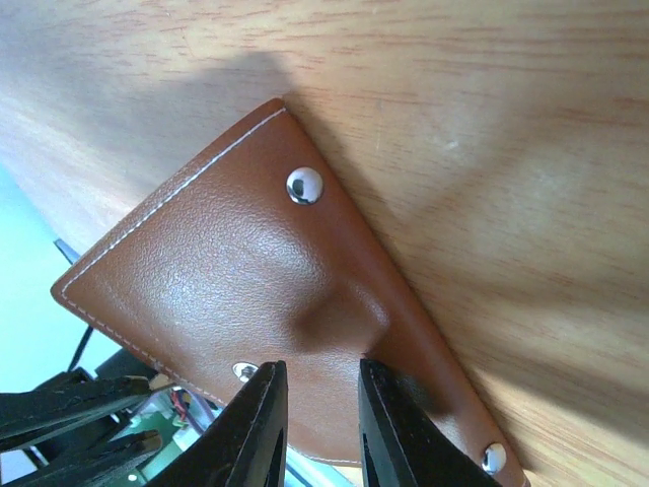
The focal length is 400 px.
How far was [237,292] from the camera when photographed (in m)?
0.092

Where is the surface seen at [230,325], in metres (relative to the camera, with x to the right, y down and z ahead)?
(-0.023, 0.021, 0.100)

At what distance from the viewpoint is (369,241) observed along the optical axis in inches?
3.05

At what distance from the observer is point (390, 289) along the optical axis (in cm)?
7.9

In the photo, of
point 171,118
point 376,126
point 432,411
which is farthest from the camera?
point 171,118

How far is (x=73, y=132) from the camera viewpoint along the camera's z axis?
18.6 cm

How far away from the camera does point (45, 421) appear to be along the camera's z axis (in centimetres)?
11.0

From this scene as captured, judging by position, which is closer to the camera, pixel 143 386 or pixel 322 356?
pixel 322 356

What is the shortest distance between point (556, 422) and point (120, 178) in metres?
0.182

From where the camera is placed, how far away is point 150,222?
0.280ft

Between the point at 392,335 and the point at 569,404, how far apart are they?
1.36 inches

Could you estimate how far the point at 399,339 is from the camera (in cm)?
8.2

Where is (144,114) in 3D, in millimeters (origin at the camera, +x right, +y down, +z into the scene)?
(-54, -38, 120)

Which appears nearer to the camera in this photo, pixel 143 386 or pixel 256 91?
pixel 256 91

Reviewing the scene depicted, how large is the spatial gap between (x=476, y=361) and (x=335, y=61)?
0.066 metres

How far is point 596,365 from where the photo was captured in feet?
0.209

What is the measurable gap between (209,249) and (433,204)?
0.047 m

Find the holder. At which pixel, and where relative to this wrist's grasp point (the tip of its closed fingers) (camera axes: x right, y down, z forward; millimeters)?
[233, 264], offset (-20, -29, -9)
